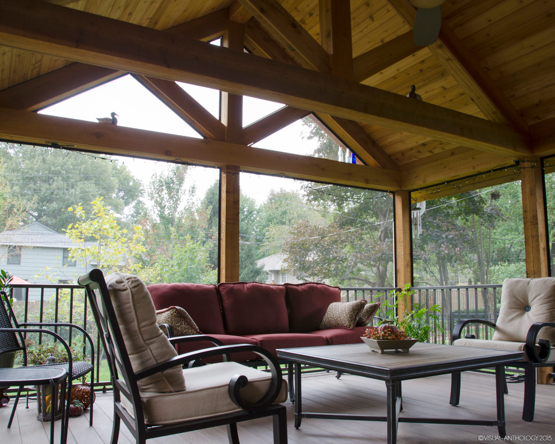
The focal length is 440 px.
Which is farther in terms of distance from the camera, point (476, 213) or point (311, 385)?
point (476, 213)

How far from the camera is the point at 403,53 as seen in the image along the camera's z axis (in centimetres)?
477

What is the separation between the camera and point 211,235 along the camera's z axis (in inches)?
320

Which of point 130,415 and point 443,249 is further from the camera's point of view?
point 443,249

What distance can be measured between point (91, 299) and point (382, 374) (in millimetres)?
1436

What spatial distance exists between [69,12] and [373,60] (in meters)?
2.79

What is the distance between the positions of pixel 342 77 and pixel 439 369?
2.60 m

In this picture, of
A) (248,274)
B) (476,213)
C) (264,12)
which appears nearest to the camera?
(264,12)

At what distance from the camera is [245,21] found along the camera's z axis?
559 cm

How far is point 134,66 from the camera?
119 inches

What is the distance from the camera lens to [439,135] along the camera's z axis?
14.6ft

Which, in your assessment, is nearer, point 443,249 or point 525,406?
point 525,406

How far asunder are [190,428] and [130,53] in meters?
2.36

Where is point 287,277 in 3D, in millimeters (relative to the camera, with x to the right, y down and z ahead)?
(209, 1177, 9453)

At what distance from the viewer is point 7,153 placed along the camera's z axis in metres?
6.90

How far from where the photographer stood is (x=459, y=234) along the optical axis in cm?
609

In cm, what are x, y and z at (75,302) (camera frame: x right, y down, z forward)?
(-354, 141, 776)

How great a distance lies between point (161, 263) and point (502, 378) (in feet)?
20.1

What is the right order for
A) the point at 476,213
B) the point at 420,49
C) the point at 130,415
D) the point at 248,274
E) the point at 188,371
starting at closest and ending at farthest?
the point at 130,415, the point at 188,371, the point at 420,49, the point at 476,213, the point at 248,274

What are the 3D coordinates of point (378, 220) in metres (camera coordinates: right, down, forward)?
(2.15, -0.03, 9.47)

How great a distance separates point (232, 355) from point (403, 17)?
3.85 metres

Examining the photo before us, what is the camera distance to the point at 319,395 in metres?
3.82

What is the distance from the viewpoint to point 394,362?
2.40 m
